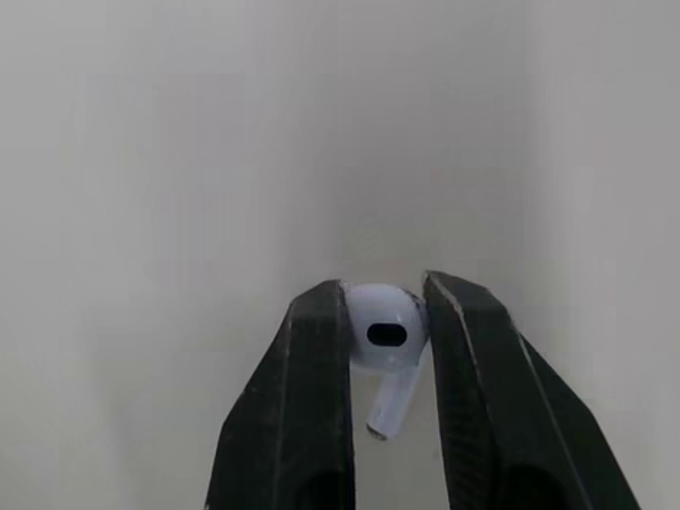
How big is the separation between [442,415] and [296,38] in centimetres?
6.7

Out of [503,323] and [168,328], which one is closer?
[503,323]

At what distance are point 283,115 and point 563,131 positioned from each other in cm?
5.3

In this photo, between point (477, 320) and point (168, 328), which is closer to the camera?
point (477, 320)

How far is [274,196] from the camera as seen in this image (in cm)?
10.4

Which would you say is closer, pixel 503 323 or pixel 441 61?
pixel 503 323

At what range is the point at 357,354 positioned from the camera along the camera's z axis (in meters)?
0.096

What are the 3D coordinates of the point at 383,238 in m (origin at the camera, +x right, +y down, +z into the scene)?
(0.008, -0.003, 0.107)

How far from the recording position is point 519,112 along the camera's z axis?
0.104 meters

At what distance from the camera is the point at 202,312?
108mm

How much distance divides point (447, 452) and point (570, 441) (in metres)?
0.021

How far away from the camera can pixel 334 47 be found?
99 millimetres

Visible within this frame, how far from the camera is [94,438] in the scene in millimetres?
111

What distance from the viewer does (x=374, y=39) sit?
0.324ft

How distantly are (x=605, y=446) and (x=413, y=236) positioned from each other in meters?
0.053

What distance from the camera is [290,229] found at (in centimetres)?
10.6

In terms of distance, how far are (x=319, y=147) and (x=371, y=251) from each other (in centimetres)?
2.2

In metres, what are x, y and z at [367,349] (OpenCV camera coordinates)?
(0.004, 0.016, 0.095)

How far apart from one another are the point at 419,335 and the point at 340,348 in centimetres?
2.4

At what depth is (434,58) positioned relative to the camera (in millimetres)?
100

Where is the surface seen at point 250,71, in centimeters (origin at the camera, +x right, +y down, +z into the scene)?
(-1.6, -3.2, 9.8)
